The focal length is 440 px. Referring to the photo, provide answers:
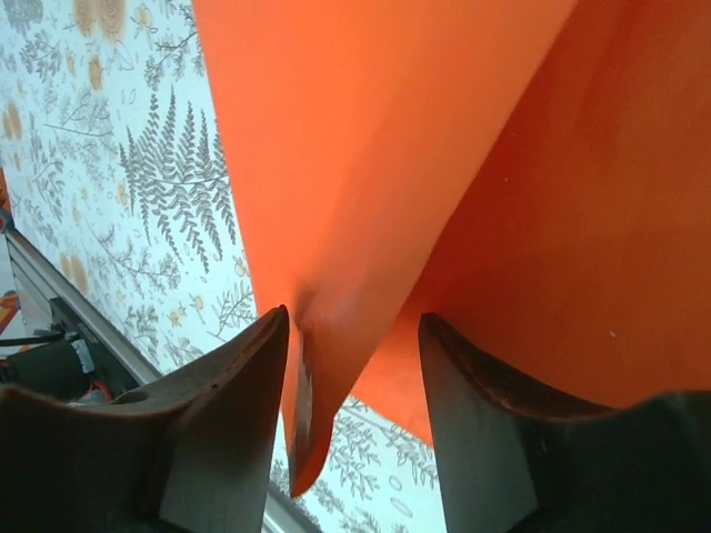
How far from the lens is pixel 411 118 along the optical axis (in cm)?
13.1

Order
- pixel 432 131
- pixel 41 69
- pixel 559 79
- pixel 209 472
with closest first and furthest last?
pixel 209 472
pixel 559 79
pixel 432 131
pixel 41 69

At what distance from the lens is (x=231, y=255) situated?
23.0 centimetres

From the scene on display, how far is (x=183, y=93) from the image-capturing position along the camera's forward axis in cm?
22.5

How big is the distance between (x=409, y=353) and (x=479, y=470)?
0.275ft

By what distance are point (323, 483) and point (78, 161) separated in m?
0.32

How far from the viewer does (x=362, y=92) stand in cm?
14.1

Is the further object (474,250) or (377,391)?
(377,391)

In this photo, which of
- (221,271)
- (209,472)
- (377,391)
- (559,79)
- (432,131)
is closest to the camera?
(209,472)

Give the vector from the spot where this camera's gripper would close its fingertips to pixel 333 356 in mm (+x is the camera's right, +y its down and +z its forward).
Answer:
(-7, 13, 2)

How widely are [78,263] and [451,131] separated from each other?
41.7 centimetres

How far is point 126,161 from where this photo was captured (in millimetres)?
292

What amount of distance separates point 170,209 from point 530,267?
0.22 m

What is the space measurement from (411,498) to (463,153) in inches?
5.56

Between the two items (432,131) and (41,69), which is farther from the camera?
(41,69)

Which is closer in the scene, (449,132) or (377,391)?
(449,132)

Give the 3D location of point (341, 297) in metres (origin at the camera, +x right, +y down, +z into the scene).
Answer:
(-0.006, 0.011, 0.153)

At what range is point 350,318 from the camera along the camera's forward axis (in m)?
0.15

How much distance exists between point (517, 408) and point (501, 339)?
2.55 inches

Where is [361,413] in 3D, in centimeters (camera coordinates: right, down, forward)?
(0.2, 6.5, 19.0)

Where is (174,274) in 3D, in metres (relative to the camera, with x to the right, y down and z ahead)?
(-0.118, 0.006, 0.281)

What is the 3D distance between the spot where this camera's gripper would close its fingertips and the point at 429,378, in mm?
36

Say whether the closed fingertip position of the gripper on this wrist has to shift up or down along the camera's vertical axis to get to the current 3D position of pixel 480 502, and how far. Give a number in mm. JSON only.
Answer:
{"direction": "down", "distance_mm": 22}

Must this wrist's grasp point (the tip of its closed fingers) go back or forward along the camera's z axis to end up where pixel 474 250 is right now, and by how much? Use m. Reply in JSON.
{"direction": "back", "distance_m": 0.020}

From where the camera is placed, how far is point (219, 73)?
0.19m

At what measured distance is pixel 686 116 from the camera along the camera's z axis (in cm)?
9.3

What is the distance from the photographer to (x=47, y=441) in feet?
0.13
